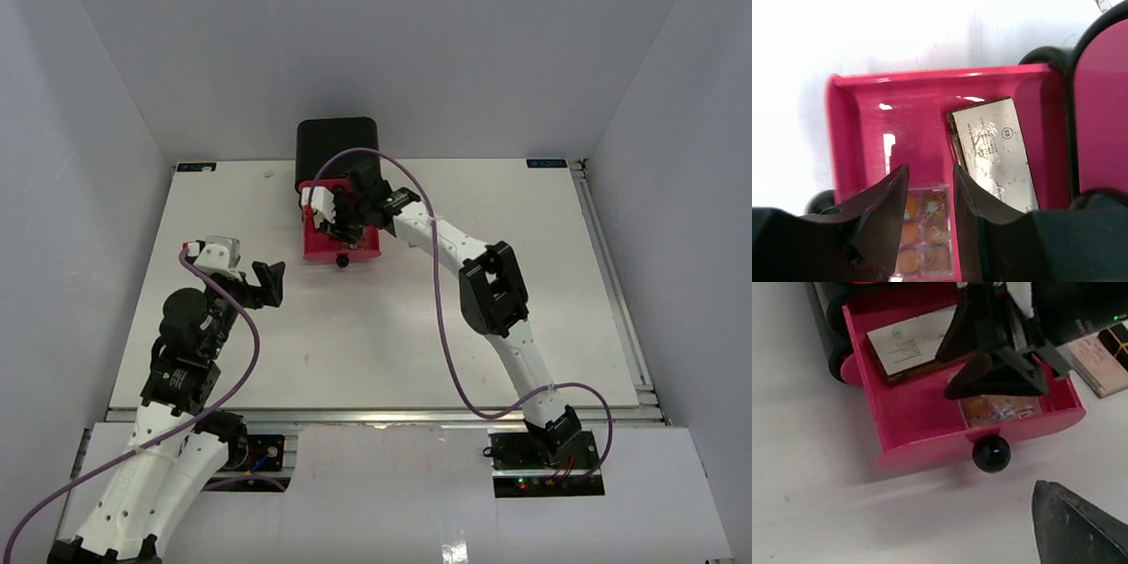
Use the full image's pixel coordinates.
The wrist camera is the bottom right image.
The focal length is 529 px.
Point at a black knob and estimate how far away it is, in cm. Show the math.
Position in the image: (991, 455)
Endpoints: (991, 435), (991, 473)
Apparent size = 473 − 435 = 38 px
Physical size ≈ 3.0 cm
Distance = focal length × physical size / apparent size = 529 × 3.0 / 38 = 41.8 cm
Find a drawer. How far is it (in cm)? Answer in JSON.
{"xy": [913, 413], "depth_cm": 44.5}
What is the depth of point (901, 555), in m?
0.425
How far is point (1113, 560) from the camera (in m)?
0.090
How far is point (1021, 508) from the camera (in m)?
0.458
